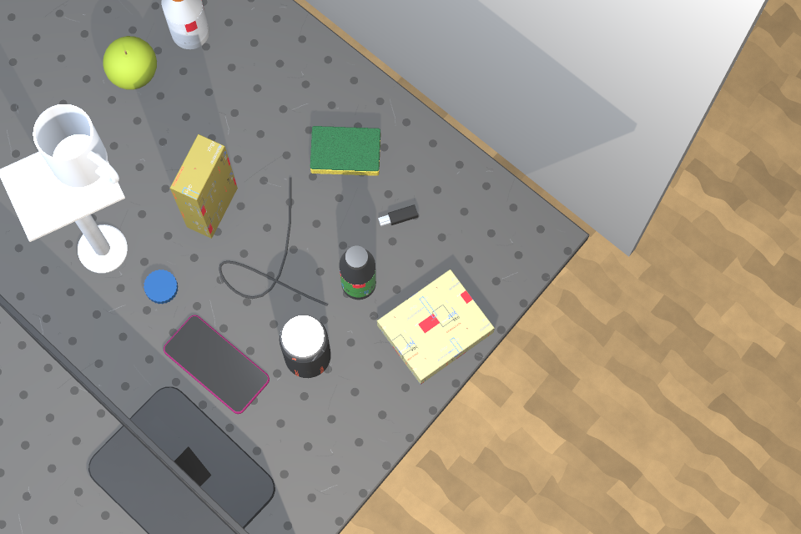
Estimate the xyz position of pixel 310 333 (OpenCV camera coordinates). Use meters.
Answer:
(-0.118, 0.088, 2.243)

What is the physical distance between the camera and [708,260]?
3332 millimetres

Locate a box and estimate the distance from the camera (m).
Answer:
(435, 326), 2.349 m

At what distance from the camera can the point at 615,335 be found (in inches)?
129.68

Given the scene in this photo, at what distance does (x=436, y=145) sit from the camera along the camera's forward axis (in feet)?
8.035

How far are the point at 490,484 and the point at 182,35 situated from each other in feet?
3.893

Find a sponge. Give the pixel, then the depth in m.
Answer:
(345,150), 2.418 m

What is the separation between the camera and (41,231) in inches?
82.09

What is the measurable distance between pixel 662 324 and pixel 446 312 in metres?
1.045

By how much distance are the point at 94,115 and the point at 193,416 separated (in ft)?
1.539

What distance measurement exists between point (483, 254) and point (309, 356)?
0.324m

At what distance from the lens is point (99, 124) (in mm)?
2455

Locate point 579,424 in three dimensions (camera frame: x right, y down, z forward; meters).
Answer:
(0.342, 0.301, 3.251)

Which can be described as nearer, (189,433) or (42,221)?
(42,221)

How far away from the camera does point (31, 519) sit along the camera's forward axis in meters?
2.314

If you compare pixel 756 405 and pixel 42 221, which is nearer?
pixel 42 221

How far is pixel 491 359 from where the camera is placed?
3.281 m

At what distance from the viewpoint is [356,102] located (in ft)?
8.087

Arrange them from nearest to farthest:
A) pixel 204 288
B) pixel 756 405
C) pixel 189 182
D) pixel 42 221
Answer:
pixel 42 221 < pixel 189 182 < pixel 204 288 < pixel 756 405
